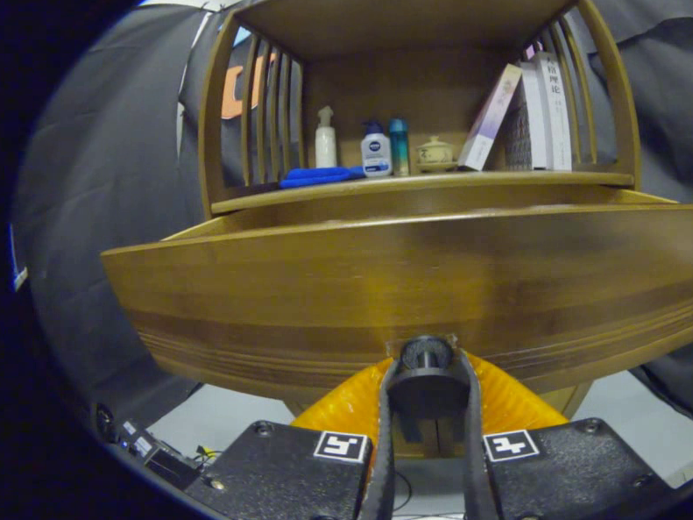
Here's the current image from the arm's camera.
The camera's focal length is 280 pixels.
* **distance camera to pixel (442, 238):** 11.5 cm
* **estimated depth of pixel (534, 267):** 10.9 cm
* **point-to-point distance pixel (442, 238)–pixel (402, 139):** 51.6 cm
* **3D distance between pixel (517, 279) and pixel (599, 245):** 4.9 cm
* **pixel (517, 279) z distance from camera:** 11.3 cm
* **real distance pixel (329, 409) to pixel (534, 267):** 11.5 cm
* **pixel (243, 278) camera distance:** 14.9 cm
* **camera depth of pixel (402, 139):** 54.2 cm
